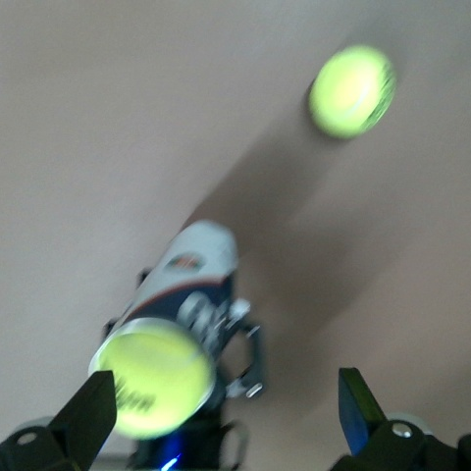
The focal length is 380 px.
Calculate the gripper-frame translation, excluding approach, that aligns the gripper with the yellow tennis ball located at (x=351, y=92). Roughly is fine. Write numbers in words. Answer: Right: nine centimetres; up: sixteen centimetres.
Along the direction of approach, how far does the yellow tennis ball located at (x=351, y=92) lie ahead of the tips? Roughly is fine. Write numbers in words. Answer: Sixteen centimetres.
